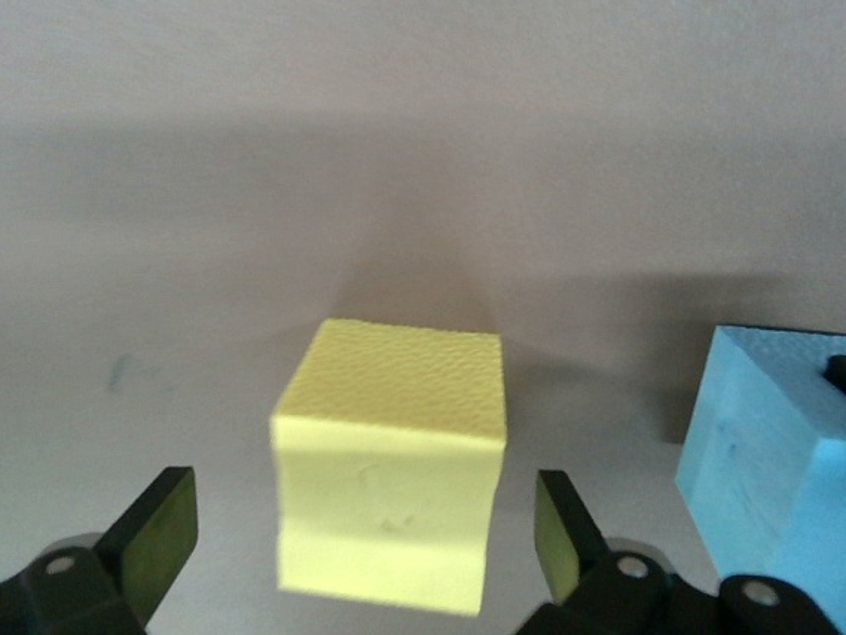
From the camera's view, does the blue block located at <784, 472> sit to the right or to the left of the yellow block located at <390, 463>?
right
Would the robot find the yellow block located at <390, 463> too wide for its fingers, which open to 3 cm? Reply YES or NO.
YES
